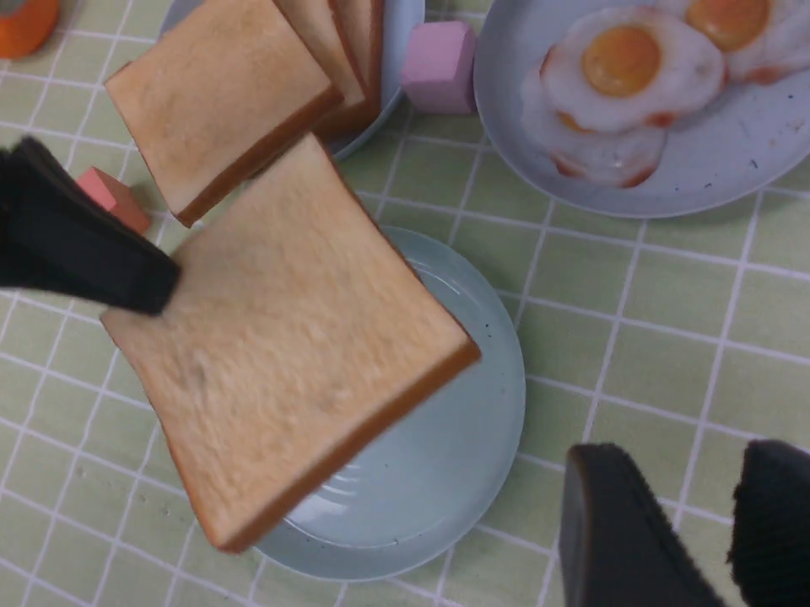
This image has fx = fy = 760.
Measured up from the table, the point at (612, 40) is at 2.3 centimeters.
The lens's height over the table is 38.8 centimeters.
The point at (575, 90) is 2.2 centimeters above the table.
